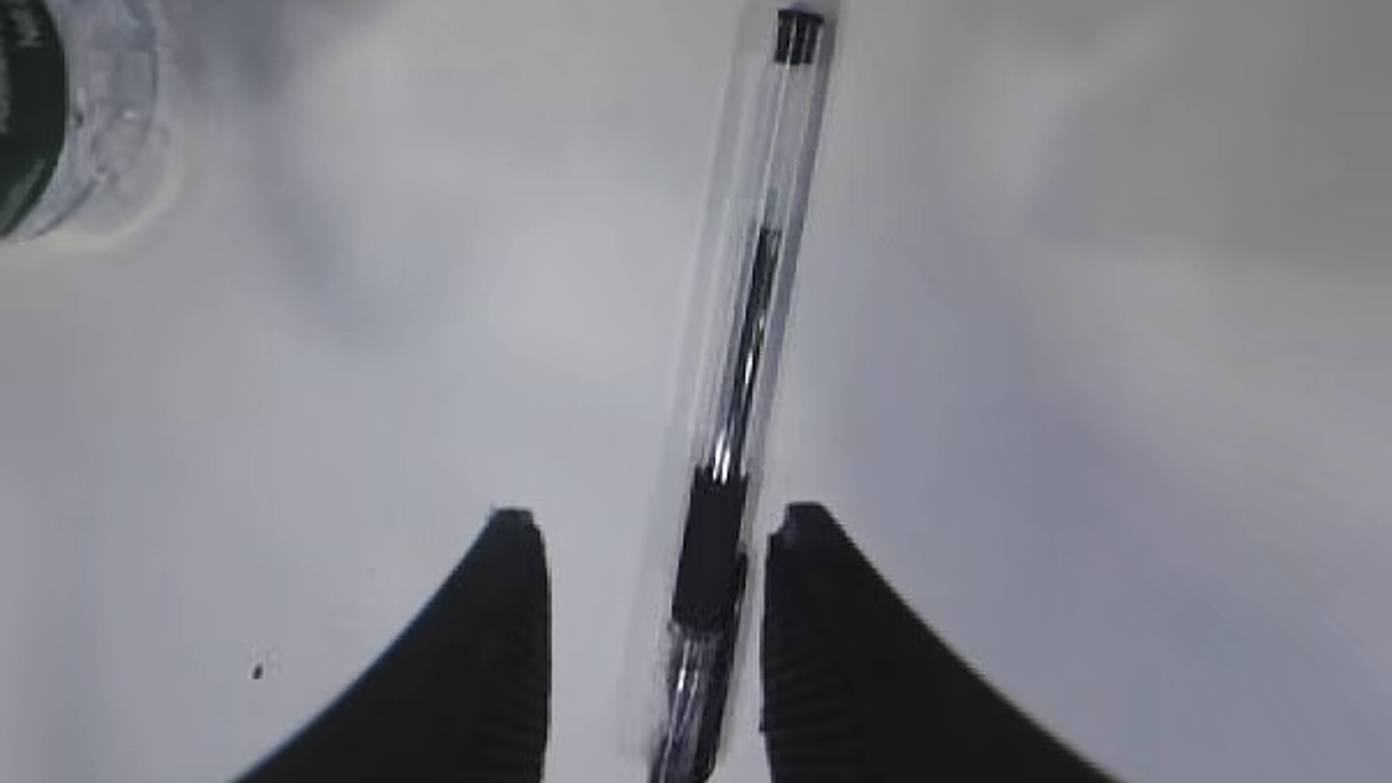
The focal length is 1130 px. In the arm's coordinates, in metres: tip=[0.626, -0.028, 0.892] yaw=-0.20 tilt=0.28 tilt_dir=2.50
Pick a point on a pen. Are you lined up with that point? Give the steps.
Pen: at (737, 419)
Spot straight below the gripper: (763, 294)
Gap right in the image ≈ -0.003 m
Gap up in the image ≈ -0.024 m
Image right, in the arm's axes = (cos(yaw), sin(yaw)) = (cos(-0.20), sin(-0.20)) = (0.980, -0.199)
Image up, in the arm's axes = (-sin(yaw), cos(yaw)) = (0.199, 0.980)
Move = gap right × image right + gap up × image up = -0.003 × (0.980, -0.199) + (-0.024) × (0.199, 0.980) = (-0.008, -0.023) m
New position = tip + move = (0.626, -0.028) + (-0.008, -0.023) = (0.618, -0.051) m
Length of the move = √((-0.008)² + (-0.023)²) = 0.024 m
Lined up (within 0.02 m)? 0.024 ≥ 0.02, so no
